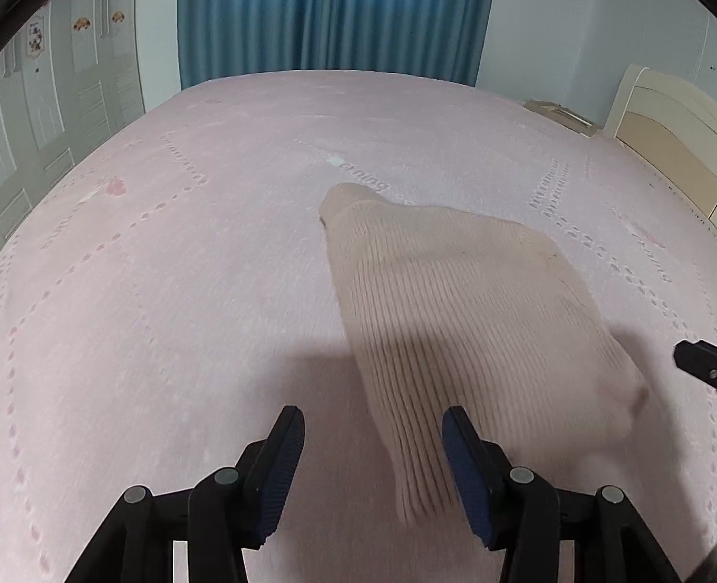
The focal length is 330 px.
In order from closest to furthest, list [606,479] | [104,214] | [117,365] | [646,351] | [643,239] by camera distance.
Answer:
[606,479], [117,365], [646,351], [104,214], [643,239]

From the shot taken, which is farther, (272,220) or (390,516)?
(272,220)

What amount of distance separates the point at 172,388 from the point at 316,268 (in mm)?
155

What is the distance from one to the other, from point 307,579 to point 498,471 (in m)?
0.131

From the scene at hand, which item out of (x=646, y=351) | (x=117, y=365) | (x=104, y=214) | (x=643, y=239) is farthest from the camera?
(x=643, y=239)

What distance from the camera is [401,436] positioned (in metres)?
0.141

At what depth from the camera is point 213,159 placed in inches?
18.49

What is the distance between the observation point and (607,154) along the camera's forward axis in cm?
89.2

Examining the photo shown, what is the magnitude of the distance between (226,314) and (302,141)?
1.271ft

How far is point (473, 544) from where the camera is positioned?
134mm

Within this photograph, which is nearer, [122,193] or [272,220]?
[272,220]

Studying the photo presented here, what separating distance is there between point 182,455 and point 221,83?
1.440m

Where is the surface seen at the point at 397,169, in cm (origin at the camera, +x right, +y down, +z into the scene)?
(5.5, -18.0, 45.4)

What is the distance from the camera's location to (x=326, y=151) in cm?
48.8

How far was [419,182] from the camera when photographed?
431mm

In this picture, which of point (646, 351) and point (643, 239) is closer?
point (646, 351)

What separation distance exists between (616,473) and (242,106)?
980mm

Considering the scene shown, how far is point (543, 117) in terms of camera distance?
42.46 inches

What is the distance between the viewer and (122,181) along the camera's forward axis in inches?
17.42

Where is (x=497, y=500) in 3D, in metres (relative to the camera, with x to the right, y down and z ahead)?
(0.034, 0.050, 0.061)

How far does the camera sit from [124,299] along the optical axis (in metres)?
0.258

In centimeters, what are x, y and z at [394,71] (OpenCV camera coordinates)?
(20.5, -140.1, 170.7)

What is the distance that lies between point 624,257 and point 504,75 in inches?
78.15
